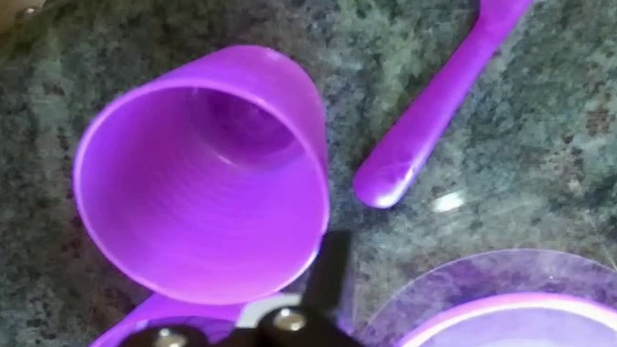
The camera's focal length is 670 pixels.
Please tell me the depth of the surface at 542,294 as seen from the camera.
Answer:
0.301 meters
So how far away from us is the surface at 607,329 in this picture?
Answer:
0.298 meters
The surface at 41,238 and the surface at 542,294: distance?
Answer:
0.233 meters
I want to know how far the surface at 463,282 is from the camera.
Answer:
0.310 meters
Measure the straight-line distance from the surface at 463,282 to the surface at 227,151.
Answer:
0.125 meters
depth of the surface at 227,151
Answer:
0.296 meters
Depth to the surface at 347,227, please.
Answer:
0.305 meters
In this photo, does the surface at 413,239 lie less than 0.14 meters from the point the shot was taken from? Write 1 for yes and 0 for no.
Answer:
0
